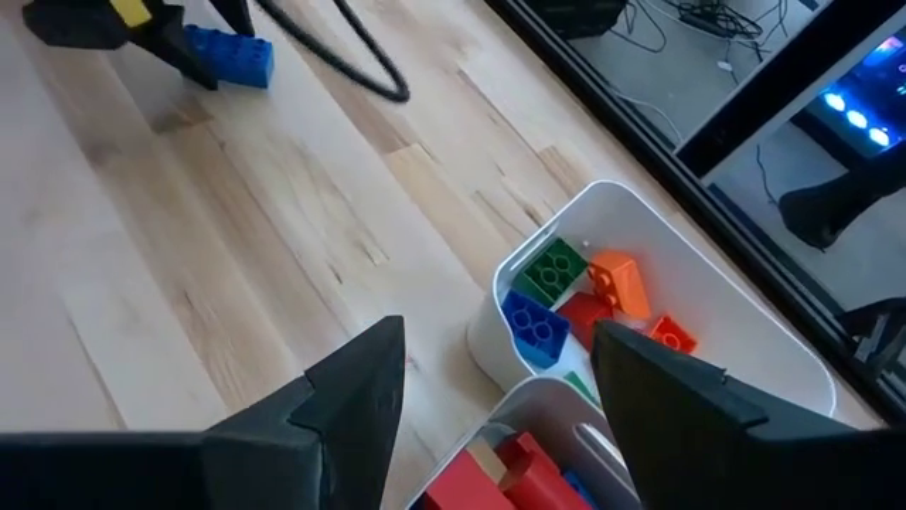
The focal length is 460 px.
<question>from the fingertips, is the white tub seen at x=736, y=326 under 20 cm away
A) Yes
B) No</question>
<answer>B</answer>
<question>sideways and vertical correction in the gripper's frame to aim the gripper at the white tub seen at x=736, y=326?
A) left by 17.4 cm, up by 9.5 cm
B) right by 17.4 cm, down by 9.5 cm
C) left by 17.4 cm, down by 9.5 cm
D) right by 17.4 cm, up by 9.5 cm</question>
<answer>B</answer>
